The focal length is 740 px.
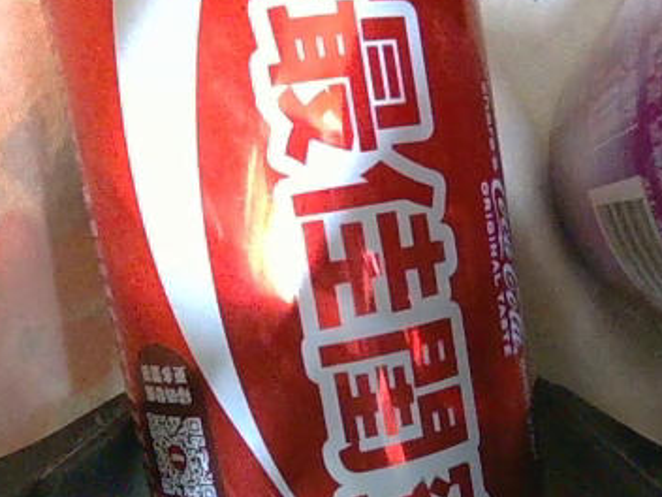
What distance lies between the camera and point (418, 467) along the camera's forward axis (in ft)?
0.337

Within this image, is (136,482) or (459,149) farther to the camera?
(136,482)

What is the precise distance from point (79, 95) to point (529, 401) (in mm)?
83

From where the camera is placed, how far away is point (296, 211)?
0.098 metres

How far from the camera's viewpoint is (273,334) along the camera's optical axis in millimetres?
100

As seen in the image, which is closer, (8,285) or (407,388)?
(407,388)

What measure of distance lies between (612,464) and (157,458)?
6.7cm

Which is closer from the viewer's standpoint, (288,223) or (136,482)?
(288,223)

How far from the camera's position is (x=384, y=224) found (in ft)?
0.329

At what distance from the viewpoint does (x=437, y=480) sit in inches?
4.08

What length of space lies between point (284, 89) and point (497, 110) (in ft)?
0.204

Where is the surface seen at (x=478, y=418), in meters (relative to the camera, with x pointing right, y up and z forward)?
(0.022, -0.025, 0.107)

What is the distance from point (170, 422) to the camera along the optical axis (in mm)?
107

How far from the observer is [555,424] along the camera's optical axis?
0.124 meters

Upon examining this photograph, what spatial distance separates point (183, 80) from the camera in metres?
0.098

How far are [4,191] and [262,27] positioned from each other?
0.285ft

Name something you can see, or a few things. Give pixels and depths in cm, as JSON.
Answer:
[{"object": "red can", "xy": [315, 268], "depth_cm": 9.9}]

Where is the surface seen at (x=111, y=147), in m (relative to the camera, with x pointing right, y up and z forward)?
(-0.030, 0.014, 0.104)
